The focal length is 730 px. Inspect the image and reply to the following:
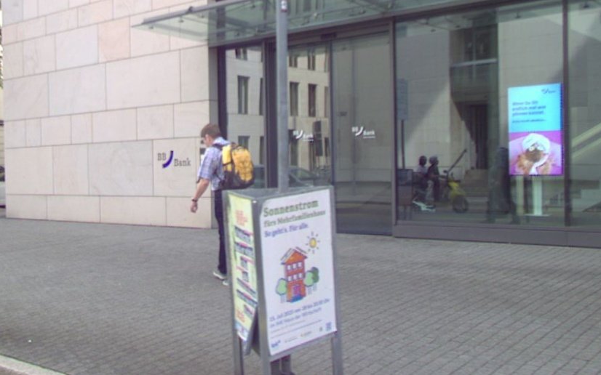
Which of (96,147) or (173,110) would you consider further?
(96,147)

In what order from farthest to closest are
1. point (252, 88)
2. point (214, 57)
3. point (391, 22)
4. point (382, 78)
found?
1. point (382, 78)
2. point (252, 88)
3. point (214, 57)
4. point (391, 22)

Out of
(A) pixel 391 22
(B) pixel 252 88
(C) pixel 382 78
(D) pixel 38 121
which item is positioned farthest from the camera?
(C) pixel 382 78

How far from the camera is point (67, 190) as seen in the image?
1575 centimetres

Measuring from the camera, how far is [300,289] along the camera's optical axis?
25.1 ft

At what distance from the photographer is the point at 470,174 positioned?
30596mm

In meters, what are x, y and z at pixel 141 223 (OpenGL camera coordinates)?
(-3.24, -0.71, -14.49)

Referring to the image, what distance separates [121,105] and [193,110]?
2.04m

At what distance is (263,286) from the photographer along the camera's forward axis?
7872 mm

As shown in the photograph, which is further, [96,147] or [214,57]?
[96,147]

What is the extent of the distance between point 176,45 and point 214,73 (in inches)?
41.1

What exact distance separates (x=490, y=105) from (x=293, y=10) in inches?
1078

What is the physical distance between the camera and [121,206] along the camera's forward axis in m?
14.8

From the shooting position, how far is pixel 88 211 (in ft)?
50.4

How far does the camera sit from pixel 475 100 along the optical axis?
30.5 metres

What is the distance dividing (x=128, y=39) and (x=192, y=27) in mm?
1777

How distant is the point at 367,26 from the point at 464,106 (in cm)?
1961

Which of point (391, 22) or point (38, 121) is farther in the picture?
point (38, 121)

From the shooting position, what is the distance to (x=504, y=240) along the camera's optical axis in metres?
10.9

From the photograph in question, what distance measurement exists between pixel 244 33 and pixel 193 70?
1527mm

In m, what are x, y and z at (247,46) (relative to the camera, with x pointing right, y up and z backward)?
(-0.97, 2.45, -13.04)

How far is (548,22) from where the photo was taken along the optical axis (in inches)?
1077

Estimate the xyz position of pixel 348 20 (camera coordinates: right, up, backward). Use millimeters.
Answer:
(713, 2559, -11708)
